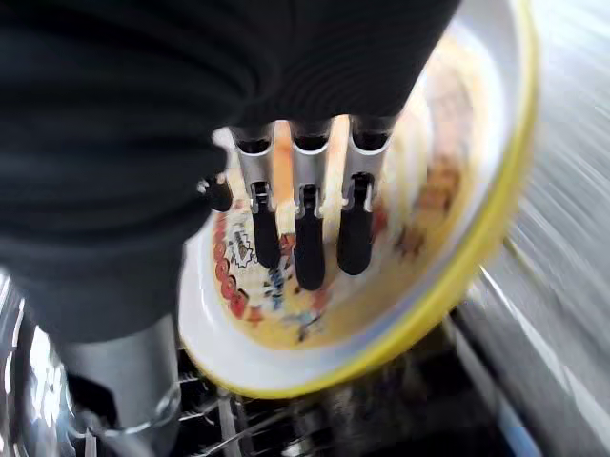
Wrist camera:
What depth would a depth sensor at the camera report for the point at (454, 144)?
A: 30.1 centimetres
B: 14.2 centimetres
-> B: 14.2 centimetres
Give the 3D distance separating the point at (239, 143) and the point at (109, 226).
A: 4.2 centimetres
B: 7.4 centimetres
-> B: 7.4 centimetres
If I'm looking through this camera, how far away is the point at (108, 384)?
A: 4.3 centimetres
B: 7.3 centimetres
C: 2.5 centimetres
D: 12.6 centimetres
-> B: 7.3 centimetres
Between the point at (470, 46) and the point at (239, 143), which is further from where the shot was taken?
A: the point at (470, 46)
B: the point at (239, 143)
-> A: the point at (470, 46)
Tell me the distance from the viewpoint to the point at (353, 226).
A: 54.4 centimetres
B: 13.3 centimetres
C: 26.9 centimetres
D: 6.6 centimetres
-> B: 13.3 centimetres
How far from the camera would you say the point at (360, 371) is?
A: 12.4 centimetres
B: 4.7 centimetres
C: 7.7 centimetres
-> A: 12.4 centimetres
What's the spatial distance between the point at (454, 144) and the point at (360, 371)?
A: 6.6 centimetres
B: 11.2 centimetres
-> B: 11.2 centimetres
